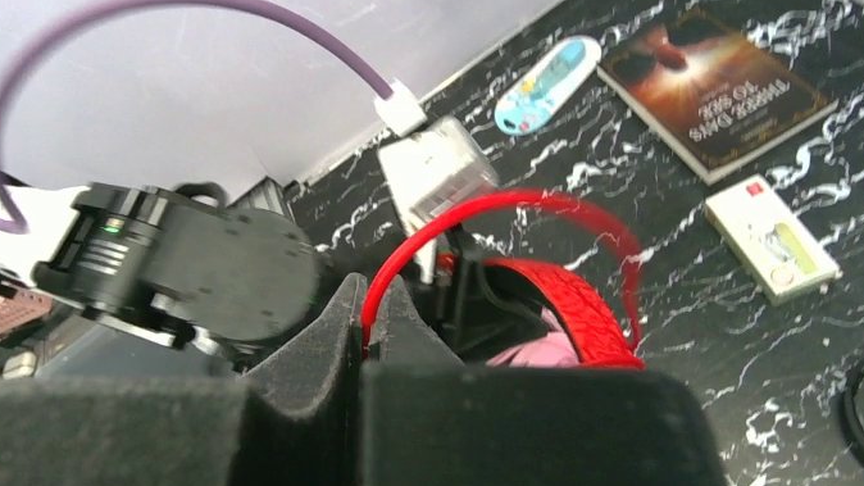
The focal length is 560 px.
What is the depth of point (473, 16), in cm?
82.4
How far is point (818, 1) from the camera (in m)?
0.619
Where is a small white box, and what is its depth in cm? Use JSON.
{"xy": [791, 266], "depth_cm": 48.2}
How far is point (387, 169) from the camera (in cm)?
28.0
